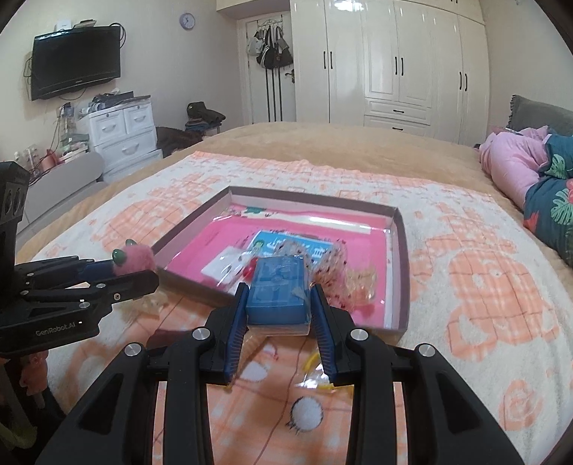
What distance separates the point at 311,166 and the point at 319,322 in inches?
20.92

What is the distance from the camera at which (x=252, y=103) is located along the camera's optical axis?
3.063 metres

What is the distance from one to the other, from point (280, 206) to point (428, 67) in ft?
8.767

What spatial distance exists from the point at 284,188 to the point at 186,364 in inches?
18.07

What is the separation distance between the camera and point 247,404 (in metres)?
0.143

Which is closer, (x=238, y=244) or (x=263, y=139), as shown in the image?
(x=238, y=244)

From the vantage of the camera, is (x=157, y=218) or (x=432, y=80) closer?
(x=157, y=218)

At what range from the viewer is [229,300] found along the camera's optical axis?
0.685ft

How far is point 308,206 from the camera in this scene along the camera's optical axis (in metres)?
0.384

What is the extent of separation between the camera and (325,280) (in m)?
0.233

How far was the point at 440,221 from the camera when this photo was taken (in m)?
0.357

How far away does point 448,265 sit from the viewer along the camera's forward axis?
0.265 meters

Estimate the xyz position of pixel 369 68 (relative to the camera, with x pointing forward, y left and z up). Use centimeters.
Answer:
(193.1, -91.8, 179.5)

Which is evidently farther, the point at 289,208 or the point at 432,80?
the point at 432,80

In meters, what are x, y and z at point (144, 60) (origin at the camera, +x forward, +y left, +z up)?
(1.337, 1.262, 1.556)

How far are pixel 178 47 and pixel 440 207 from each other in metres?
2.685

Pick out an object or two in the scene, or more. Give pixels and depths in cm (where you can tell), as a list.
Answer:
- clear bags (334,272)
- blue case (277,292): 11.0 cm

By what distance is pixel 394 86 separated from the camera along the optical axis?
194.7cm
